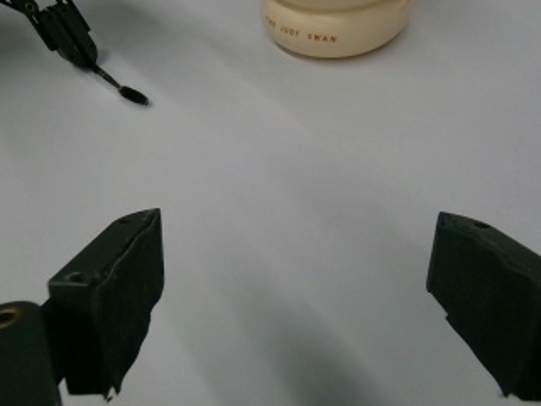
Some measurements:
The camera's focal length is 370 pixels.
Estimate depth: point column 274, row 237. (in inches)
About 6.7 in.
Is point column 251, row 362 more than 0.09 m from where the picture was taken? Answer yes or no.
Yes
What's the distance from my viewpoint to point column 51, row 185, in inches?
Roughly 8.1 in from the viewpoint.
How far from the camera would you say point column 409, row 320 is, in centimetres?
Somewhere near 14.4 cm.
